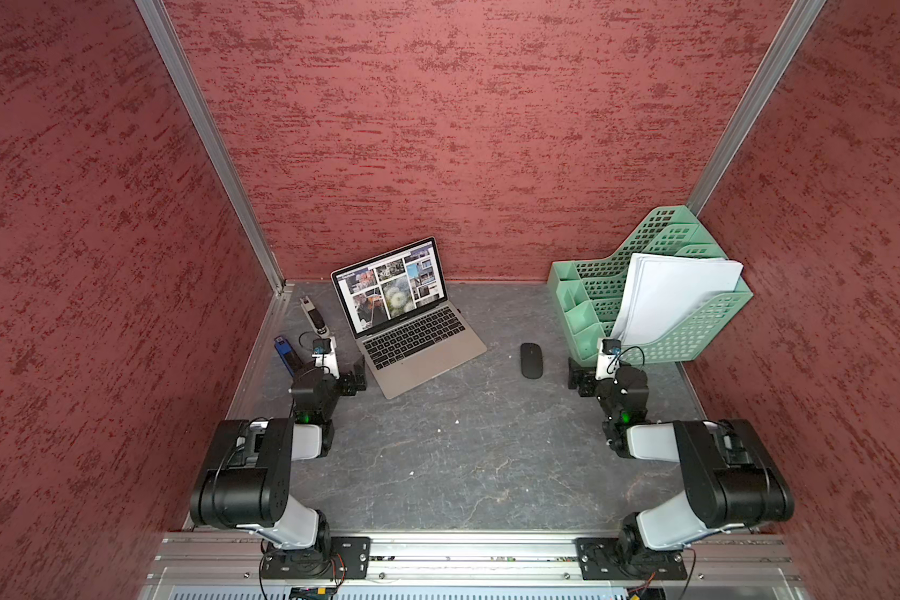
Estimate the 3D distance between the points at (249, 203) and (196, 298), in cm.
31.5
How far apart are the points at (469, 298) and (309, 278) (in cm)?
52.9
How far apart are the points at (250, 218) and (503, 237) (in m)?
0.702
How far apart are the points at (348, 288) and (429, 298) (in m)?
0.239
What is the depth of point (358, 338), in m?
1.080
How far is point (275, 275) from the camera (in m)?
1.218
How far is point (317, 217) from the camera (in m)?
1.091
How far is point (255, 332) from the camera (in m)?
1.163
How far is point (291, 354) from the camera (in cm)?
102.1
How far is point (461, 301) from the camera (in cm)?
118.6
